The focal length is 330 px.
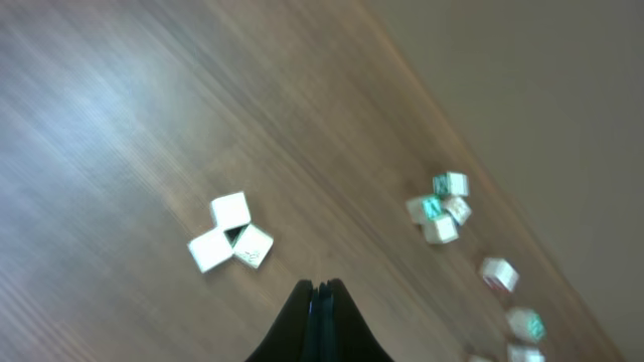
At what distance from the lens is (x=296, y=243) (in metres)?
0.36

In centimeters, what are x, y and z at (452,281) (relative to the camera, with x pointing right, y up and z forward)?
(17.8, -13.6, 44.8)

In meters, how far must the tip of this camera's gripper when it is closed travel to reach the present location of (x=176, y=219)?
0.27

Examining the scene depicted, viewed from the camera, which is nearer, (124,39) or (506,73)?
(124,39)

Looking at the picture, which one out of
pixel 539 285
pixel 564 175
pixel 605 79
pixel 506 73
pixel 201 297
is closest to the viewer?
pixel 201 297

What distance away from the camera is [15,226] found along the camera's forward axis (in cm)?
26.7

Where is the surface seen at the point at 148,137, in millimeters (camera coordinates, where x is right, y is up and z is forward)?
(-172, 44, 321)

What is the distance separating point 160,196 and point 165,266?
67 mm

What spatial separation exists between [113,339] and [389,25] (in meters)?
0.49

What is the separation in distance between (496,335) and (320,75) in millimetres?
440

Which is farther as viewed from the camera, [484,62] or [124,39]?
[484,62]

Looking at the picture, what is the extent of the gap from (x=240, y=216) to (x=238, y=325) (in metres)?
0.11

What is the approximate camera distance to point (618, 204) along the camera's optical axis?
0.41 meters

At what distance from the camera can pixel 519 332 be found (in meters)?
0.47

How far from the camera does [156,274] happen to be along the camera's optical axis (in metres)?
0.30

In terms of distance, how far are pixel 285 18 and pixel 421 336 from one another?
437 mm

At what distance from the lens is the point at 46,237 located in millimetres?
274

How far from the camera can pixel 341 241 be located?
0.39m

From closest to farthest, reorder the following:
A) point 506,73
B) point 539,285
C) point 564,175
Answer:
point 506,73 → point 564,175 → point 539,285

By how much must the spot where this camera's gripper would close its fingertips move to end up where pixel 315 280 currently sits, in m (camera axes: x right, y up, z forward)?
(-0.007, -0.076, 0.272)

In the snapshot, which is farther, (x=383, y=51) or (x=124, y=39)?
(x=383, y=51)

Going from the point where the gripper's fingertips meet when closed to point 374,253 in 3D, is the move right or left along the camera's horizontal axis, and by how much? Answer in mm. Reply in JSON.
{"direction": "right", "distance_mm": 65}

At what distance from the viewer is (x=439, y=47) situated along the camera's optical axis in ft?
1.42

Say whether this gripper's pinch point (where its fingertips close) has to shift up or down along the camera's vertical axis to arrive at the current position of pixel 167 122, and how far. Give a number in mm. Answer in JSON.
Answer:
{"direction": "up", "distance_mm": 95}

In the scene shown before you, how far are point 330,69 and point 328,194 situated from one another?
16.4cm

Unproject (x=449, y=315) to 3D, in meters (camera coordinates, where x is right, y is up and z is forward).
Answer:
(0.170, -0.179, 0.437)

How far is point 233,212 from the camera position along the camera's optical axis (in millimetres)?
314
